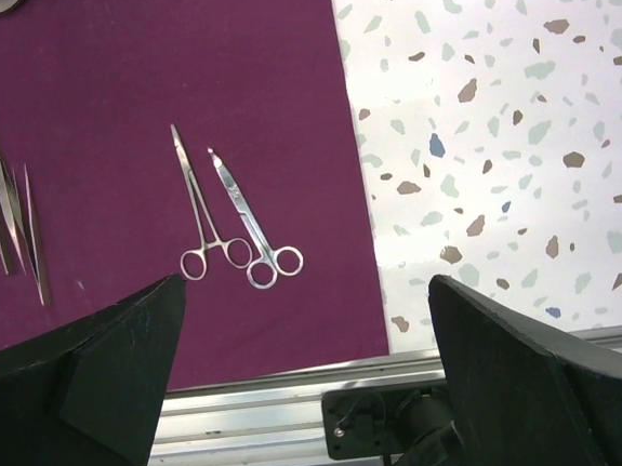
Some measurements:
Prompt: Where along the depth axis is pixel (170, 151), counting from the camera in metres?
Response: 0.377 m.

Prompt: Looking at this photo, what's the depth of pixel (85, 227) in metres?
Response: 0.390 m.

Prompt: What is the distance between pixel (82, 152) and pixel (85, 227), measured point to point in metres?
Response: 0.068 m.

